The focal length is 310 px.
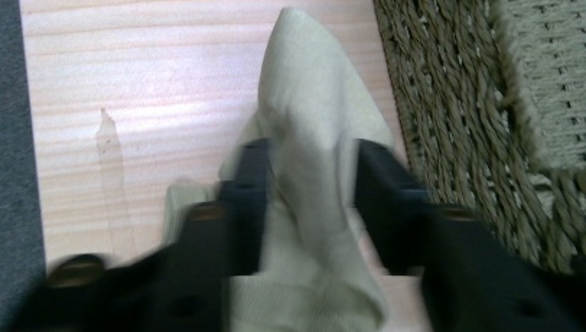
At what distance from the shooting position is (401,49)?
159 millimetres

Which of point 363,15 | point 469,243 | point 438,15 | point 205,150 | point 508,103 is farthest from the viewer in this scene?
point 363,15

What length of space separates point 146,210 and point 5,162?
0.790 m

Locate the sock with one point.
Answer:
(311, 129)

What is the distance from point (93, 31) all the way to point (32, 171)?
739 millimetres

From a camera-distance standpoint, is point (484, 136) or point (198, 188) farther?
point (198, 188)

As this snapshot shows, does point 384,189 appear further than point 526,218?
No

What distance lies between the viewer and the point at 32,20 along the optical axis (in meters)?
0.147

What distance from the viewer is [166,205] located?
0.147m

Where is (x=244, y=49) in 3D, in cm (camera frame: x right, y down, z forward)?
(-2.5, -6.1, 16.3)

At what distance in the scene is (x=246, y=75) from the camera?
16.2cm

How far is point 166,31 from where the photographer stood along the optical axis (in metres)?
0.157

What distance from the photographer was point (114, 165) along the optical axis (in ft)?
0.478

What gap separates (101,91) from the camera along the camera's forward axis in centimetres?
14.8

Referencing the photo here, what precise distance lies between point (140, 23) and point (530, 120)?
17.2cm

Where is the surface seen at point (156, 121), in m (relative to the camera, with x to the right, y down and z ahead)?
(-0.066, -0.021, 0.151)

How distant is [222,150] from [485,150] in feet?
0.374

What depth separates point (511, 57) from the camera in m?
0.103
